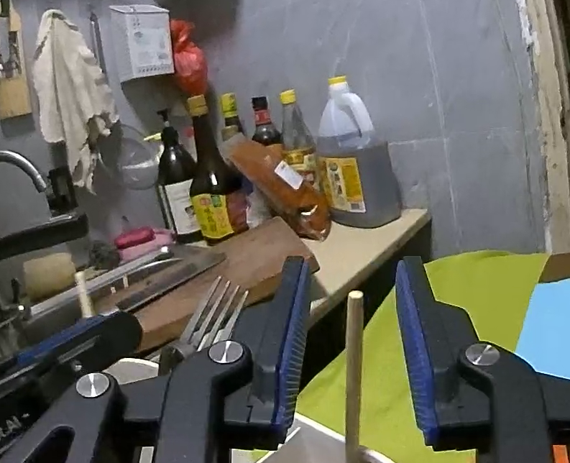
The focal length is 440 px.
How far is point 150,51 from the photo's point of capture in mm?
825

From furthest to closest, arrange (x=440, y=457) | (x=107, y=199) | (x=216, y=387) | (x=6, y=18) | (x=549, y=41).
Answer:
(x=107, y=199) → (x=6, y=18) → (x=549, y=41) → (x=440, y=457) → (x=216, y=387)

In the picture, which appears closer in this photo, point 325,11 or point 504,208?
point 504,208

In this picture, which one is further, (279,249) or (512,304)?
(279,249)

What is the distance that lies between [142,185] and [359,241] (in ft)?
1.543

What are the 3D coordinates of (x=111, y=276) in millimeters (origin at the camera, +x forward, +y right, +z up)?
(756, -314, -89)

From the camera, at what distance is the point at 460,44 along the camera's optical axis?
0.604 m

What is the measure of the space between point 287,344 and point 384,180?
0.650 meters

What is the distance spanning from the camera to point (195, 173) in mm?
794

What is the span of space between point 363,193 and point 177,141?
1.265 feet

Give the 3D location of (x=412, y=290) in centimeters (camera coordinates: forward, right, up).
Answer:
(10.5, 3.1, -1.5)

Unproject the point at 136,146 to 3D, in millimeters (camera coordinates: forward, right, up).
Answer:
(892, -318, 170)

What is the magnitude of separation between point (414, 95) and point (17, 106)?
0.717 m

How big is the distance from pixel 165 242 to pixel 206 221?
0.134 meters

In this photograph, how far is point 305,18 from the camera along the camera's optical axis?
2.487 feet

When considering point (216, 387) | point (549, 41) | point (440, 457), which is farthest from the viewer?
point (549, 41)

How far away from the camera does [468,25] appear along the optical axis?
0.584 metres

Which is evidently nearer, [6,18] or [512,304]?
[512,304]

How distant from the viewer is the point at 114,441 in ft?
0.220

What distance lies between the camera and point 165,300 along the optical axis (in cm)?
56.3

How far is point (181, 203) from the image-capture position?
2.724 feet

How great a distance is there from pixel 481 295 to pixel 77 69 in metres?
0.770

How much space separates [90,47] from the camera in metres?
0.789
